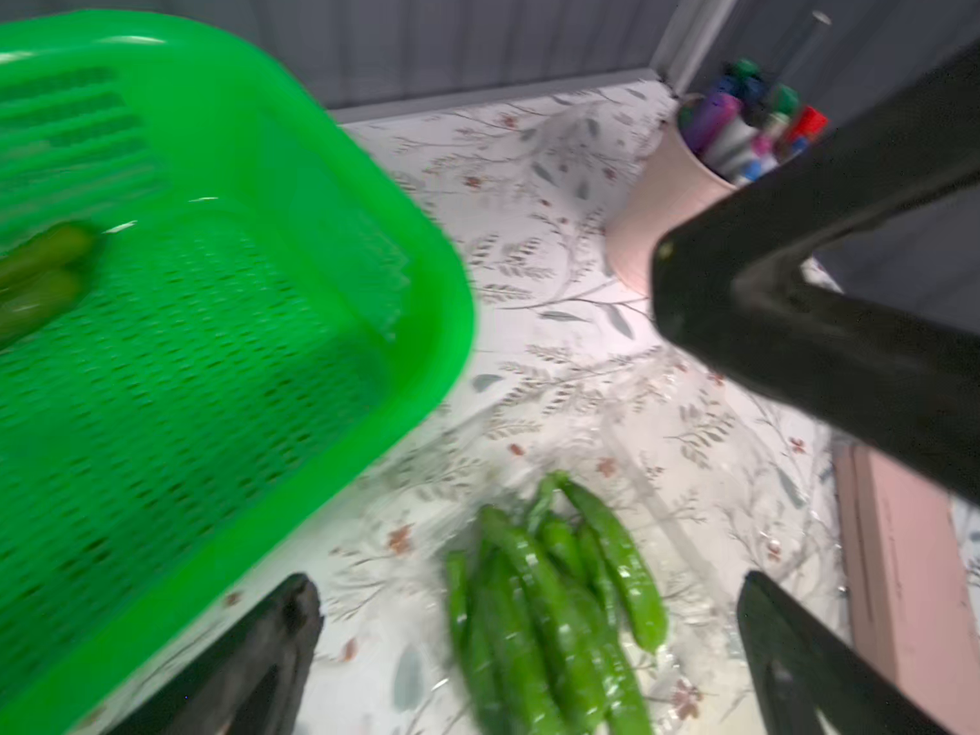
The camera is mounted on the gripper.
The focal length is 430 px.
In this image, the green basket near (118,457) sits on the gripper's left.
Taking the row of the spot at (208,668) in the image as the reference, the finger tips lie above it.
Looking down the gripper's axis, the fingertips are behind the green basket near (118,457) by 11 centimetres.
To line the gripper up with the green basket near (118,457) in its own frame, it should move 21 centimetres left and 6 centimetres down.
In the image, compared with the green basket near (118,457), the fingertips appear lower.
